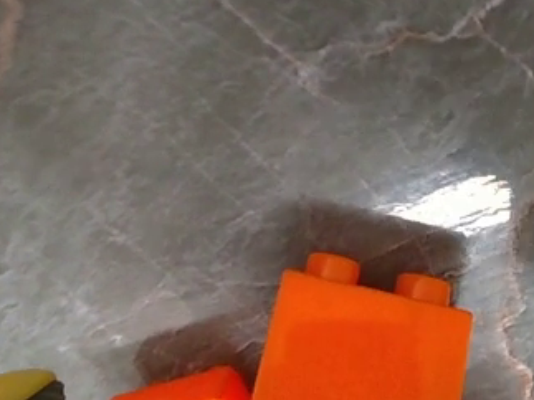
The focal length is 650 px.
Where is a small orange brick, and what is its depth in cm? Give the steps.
Position in the image: (361, 385)
Edge pixels: (262, 352), (461, 396)
Apparent size = √((461 − 262)² + (396 − 352)²) = 204 px
Physical size ≈ 3.2 cm
Distance = focal length × physical size ÷ apparent size = 650 × 3.2 ÷ 204 = 10.2 cm
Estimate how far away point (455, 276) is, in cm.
11.5
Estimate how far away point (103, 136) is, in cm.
11.6
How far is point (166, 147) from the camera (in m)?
0.115
